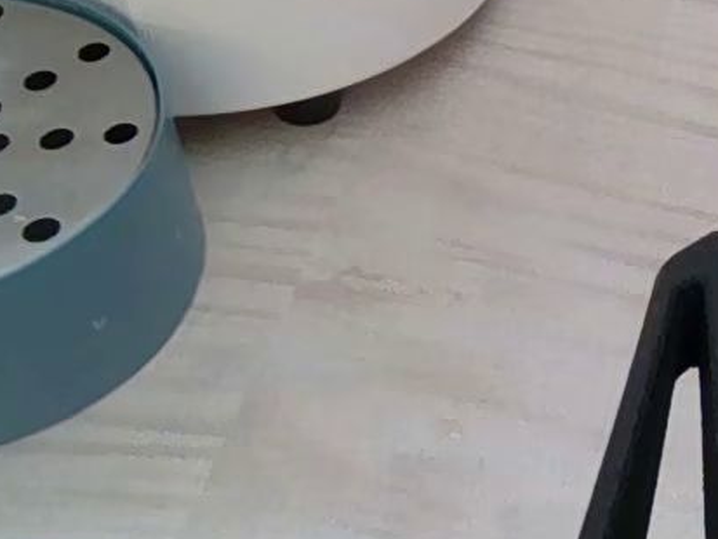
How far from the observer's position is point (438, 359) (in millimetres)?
295

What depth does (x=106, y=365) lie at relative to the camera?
0.29m

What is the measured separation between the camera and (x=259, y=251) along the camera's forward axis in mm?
327

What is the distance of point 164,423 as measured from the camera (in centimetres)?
29.1

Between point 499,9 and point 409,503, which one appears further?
point 499,9

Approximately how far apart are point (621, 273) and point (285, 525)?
0.12 meters

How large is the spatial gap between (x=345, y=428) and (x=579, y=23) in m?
0.18

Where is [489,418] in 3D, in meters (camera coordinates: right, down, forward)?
(0.033, 0.038, 0.281)

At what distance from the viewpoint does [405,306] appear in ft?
1.01

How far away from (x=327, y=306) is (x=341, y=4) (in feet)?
0.29

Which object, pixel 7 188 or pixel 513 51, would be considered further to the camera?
pixel 513 51

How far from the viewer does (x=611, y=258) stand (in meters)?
0.31

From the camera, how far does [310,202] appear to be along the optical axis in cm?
33.8

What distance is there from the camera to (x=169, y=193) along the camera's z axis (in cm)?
29.8

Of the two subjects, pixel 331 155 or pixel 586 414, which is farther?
pixel 331 155

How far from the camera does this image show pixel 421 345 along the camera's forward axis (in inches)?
11.75

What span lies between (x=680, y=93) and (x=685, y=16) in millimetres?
43

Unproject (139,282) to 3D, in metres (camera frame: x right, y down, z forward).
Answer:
(-0.051, 0.004, 0.291)

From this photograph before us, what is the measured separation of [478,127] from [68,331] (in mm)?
141

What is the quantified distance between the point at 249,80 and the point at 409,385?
105mm

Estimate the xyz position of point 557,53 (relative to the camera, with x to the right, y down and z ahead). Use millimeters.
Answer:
(67, -74, 378)
